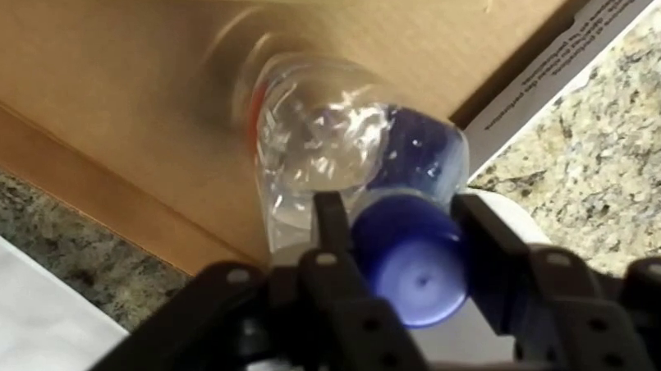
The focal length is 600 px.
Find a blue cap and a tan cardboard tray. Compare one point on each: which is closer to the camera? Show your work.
Blue cap: pixel (406, 234), depth ≈ 14.9 cm
Tan cardboard tray: pixel (71, 82), depth ≈ 31.5 cm
Comparison: 14.9 < 31.5
Answer: blue cap
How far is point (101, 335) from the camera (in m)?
0.306
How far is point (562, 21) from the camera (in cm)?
33.3
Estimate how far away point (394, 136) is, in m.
0.201
